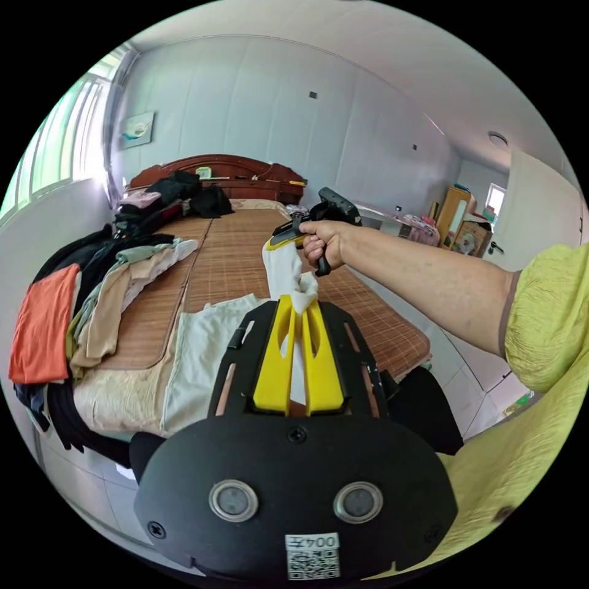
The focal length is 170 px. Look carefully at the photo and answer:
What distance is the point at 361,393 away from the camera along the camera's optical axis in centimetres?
6.3

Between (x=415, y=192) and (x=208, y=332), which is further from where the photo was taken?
(x=415, y=192)

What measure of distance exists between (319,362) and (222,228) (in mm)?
1656

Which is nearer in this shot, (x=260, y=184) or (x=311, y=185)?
(x=260, y=184)

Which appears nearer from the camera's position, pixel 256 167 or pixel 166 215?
pixel 166 215

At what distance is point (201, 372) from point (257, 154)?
3006 mm

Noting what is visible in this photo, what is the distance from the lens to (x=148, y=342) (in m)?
0.45

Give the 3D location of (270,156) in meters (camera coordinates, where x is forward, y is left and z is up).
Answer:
(2.183, 0.396, 2.273)

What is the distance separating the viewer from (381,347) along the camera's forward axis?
57.4cm

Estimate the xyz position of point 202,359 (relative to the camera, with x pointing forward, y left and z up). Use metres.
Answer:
(0.424, 0.258, -0.163)

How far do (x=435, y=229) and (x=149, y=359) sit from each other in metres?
5.43

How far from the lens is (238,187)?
2121 millimetres

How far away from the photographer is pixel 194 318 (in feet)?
1.83

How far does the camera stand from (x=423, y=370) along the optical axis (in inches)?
20.99

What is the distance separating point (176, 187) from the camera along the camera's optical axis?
1406 mm

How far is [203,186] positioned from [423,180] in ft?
15.87

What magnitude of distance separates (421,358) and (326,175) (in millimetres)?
3209

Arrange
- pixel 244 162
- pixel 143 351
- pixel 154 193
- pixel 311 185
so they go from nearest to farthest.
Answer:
1. pixel 143 351
2. pixel 154 193
3. pixel 244 162
4. pixel 311 185

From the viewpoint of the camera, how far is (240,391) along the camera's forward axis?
6.4cm

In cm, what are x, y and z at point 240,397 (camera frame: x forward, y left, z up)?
(6.2, 2.2, -3.9)

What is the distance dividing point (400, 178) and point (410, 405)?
173.83 inches

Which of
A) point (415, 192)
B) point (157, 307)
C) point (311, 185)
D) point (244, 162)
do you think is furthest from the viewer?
point (415, 192)

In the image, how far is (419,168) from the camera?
280.2 cm
